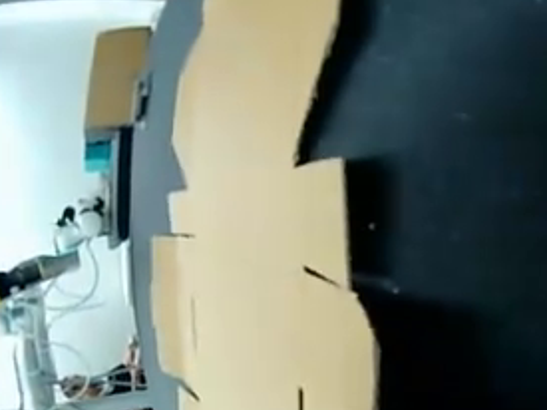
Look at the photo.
Along the viewing direction, how far away is the spot at pixel (540, 42)?
7.1 centimetres
40 centimetres — is the spot at pixel (134, 281) closer than that to the camera?
No
Tell me how far it is between the spot at pixel (285, 365) and the spot at pixel (444, 136).
11.6 centimetres
What's the depth to the spot at pixel (444, 136)?
9.6 centimetres
